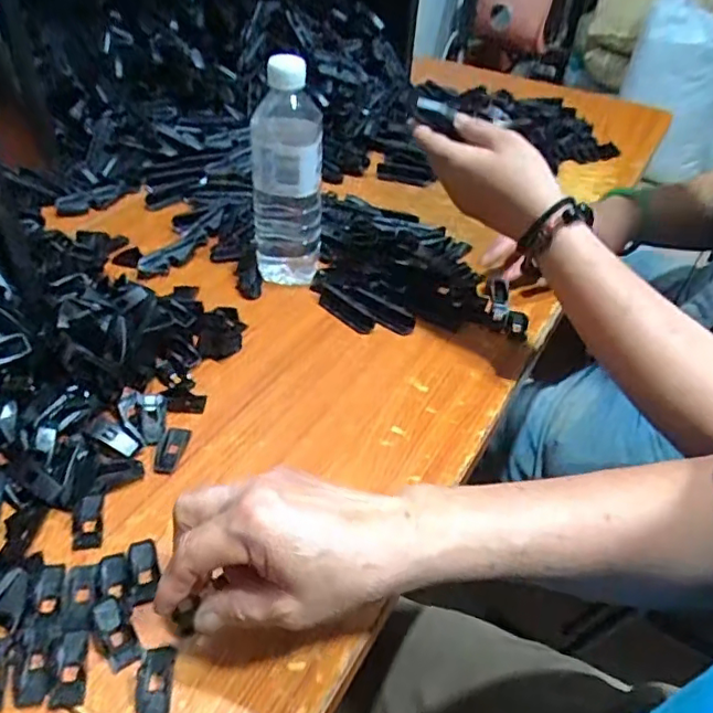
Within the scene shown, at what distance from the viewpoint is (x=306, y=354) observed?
0.566 m

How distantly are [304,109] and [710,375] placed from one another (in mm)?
405

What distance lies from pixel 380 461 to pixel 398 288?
224 millimetres

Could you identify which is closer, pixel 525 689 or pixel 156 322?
pixel 525 689

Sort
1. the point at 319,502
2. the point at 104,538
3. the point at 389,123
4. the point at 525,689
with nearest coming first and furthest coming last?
the point at 319,502
the point at 104,538
the point at 525,689
the point at 389,123

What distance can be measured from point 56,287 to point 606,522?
1.603 feet

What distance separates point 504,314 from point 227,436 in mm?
305

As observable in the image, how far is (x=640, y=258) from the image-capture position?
33.47 inches

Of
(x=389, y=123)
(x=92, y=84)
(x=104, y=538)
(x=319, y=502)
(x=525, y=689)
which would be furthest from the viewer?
(x=389, y=123)

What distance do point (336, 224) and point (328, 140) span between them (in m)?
0.226

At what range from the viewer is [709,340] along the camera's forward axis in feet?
1.494

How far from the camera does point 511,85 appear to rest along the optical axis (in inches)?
44.79

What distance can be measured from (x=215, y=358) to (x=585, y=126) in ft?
2.636

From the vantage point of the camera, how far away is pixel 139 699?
0.340 meters

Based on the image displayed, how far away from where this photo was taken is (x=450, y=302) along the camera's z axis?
0.642 m

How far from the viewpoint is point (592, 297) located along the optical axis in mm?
469

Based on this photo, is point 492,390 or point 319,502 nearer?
point 319,502

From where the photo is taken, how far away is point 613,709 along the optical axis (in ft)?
1.453

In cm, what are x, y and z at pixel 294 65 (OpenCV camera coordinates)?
(-5.4, -25.0, 53.6)

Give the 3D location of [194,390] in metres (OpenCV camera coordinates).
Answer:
(-0.136, 0.028, 0.523)

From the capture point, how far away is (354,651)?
0.363 metres

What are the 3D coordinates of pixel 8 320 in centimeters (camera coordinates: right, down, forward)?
(-27.3, -2.8, 48.9)
